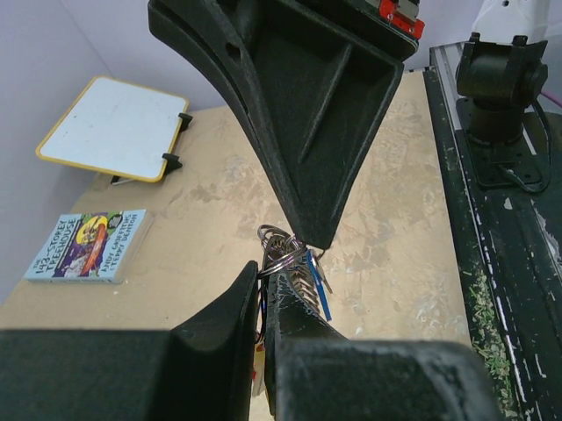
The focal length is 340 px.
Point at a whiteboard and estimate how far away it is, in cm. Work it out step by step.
Position in the image: (118, 129)
Edges: (64, 115), (173, 143)
Apparent size = √((173 - 64)² + (143 - 115)²) = 113 px
True size ≈ 20.9 cm
Distance from the camera = focal length · true size / apparent size = 340 · 20.9 / 113 = 62.9 cm
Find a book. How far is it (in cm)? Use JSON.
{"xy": [90, 247], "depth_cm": 56.5}
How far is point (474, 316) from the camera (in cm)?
35.5
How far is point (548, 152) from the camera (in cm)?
41.9
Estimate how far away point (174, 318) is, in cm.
45.0
